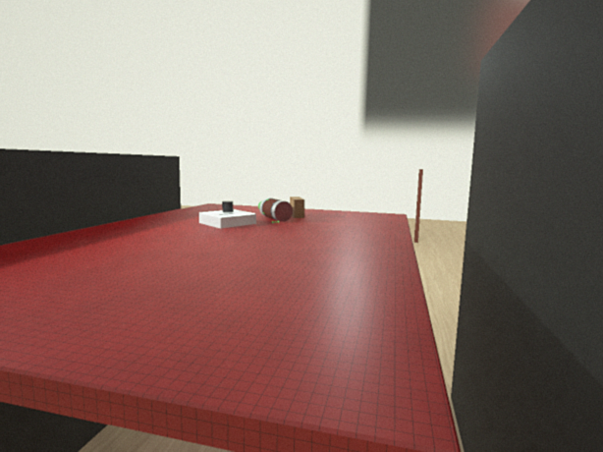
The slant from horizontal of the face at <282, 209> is 90 deg.
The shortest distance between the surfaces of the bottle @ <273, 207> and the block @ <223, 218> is 4.9 centimeters.
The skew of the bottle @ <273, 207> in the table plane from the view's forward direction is 31 deg.
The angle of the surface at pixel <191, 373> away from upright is 90 deg.
